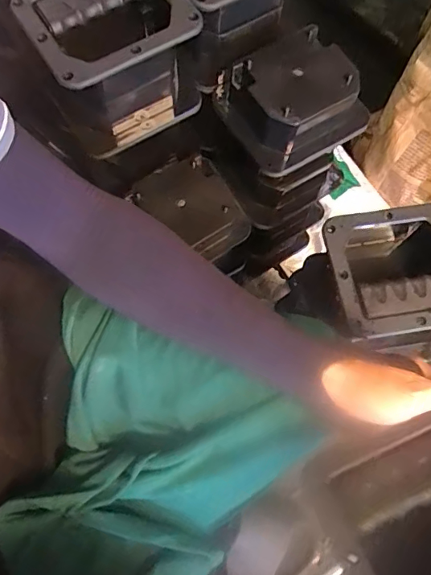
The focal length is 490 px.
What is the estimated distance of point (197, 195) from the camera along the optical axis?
627mm

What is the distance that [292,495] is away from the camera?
0.771 metres

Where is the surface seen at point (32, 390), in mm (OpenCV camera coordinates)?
(-171, 96, 458)

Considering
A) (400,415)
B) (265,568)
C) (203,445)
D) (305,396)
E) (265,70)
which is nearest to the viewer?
(400,415)

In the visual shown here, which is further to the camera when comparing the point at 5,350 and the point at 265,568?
the point at 265,568

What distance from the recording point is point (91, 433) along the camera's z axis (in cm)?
44.7

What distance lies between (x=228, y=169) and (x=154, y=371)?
0.324 meters

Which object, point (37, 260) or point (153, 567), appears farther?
point (37, 260)

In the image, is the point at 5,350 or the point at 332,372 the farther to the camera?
the point at 5,350

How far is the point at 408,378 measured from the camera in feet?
1.167

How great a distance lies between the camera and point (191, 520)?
498 mm

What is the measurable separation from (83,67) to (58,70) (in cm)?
2.2

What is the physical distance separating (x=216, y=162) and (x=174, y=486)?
0.403 m

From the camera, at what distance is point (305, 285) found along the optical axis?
2.019ft

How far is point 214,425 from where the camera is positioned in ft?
1.433

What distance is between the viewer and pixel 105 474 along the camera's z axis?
0.453m

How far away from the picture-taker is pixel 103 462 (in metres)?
0.454

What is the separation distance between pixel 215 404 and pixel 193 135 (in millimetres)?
367

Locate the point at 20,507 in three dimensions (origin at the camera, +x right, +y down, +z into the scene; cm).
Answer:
(-17.2, 19.2, 43.6)

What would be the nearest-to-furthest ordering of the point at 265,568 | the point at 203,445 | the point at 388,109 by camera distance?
the point at 203,445 → the point at 265,568 → the point at 388,109

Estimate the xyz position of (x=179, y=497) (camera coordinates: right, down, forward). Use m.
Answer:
(-0.035, 0.199, 0.476)

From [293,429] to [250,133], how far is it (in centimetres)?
31.6

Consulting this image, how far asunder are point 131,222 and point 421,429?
0.272 metres
